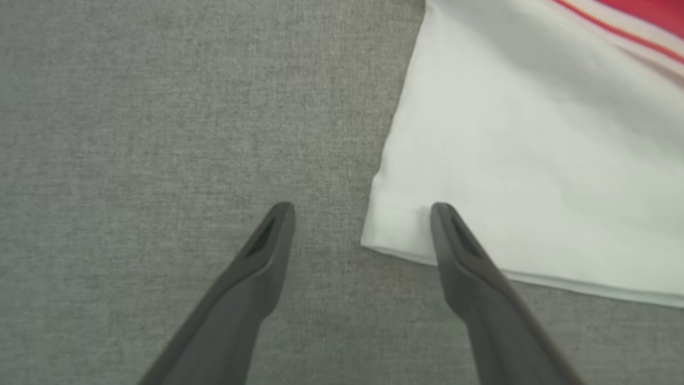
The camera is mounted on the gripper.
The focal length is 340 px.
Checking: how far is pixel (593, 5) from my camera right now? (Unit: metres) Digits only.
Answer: 0.113
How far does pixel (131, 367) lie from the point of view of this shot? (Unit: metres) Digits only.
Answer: 0.112
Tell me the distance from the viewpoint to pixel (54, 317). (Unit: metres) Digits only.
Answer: 0.113
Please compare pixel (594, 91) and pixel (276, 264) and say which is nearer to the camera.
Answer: pixel (276, 264)
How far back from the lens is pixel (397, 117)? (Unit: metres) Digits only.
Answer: 0.117
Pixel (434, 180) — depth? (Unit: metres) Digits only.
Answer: 0.112
